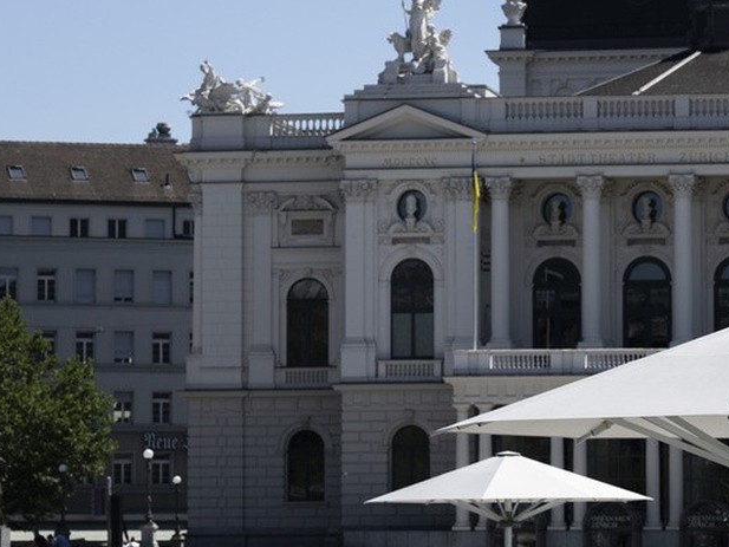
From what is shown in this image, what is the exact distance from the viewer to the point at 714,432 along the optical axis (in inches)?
923

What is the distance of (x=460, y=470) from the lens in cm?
4937

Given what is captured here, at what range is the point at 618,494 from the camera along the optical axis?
50106 millimetres

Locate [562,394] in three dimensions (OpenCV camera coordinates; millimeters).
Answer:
(1550, 941, 24173)

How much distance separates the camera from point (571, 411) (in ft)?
75.5

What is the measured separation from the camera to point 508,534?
51.0 meters

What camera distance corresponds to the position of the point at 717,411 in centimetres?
2197

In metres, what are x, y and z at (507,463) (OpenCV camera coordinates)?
(2.27, 3.03, 49.24)

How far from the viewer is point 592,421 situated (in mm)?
22973

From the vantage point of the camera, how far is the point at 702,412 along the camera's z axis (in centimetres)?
2208

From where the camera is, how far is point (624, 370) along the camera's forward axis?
24153mm

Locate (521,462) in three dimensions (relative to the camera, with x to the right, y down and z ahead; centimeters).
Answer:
(251, 302, 4948)
